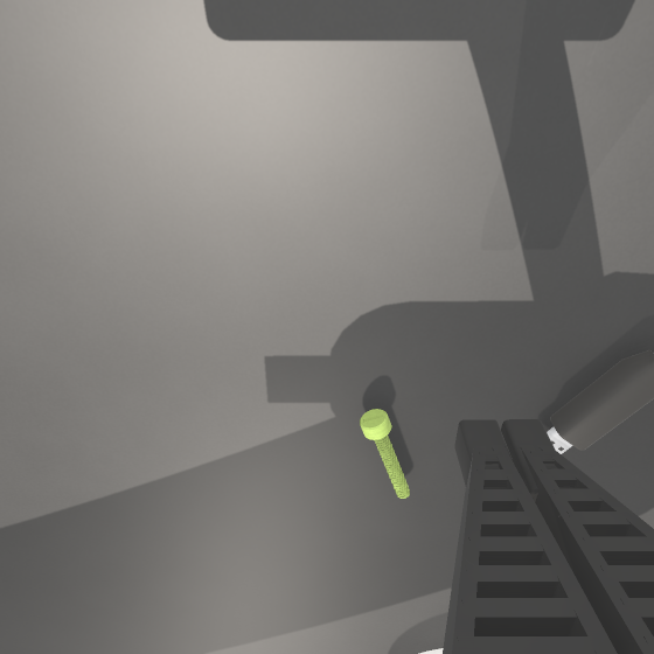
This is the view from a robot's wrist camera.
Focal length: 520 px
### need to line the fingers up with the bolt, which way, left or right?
left

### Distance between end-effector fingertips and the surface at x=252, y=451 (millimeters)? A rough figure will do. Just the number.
68

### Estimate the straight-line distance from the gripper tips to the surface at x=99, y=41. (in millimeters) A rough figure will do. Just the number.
108

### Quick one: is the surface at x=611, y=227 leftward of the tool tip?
nope

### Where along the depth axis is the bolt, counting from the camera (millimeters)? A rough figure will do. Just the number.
131

